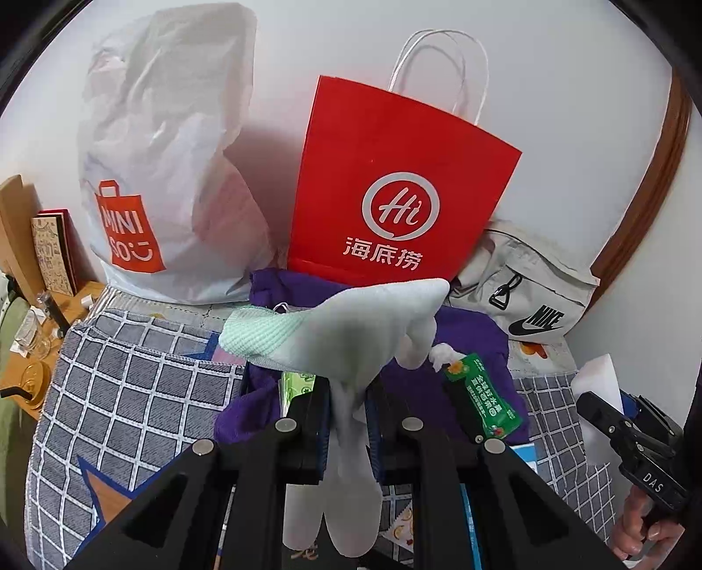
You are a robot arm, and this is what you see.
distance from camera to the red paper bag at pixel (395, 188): 25.8 cm
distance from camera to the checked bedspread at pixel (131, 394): 20.6 cm
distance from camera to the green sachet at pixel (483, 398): 30.1 cm
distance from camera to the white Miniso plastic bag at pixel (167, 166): 15.3 cm
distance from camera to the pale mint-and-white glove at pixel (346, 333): 8.7 cm
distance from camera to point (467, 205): 26.8 cm
